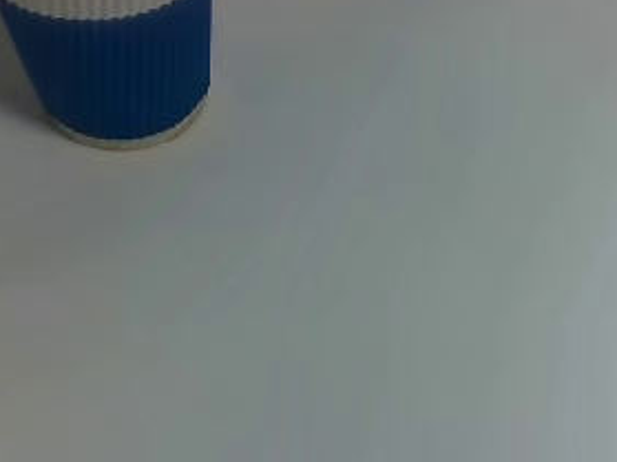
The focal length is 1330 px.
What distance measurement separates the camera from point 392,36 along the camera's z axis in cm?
51.2

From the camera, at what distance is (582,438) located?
0.403 metres

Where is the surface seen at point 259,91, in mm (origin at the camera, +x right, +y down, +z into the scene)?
(-18, -51, 494)

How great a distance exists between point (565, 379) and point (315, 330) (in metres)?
0.082

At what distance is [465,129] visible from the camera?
1.586ft

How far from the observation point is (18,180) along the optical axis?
1.532ft

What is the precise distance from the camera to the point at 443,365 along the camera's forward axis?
16.53 inches

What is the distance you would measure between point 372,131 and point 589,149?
0.258 ft

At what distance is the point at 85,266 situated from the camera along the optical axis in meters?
0.445

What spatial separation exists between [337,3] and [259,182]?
95 millimetres

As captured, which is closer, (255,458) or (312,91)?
(255,458)

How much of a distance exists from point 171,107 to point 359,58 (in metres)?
0.080

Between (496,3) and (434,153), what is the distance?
0.083 meters

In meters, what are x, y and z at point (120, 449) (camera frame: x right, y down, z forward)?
(-0.056, 0.066, 0.402)

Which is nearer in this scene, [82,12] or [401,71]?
[82,12]

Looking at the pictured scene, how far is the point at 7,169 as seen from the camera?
0.471 meters

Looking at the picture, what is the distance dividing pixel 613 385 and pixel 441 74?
145 millimetres

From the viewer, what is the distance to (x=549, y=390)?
0.414m

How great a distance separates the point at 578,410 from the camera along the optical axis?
0.410 metres

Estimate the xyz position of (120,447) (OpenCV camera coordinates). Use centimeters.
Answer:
(-5.6, 6.5, 40.2)
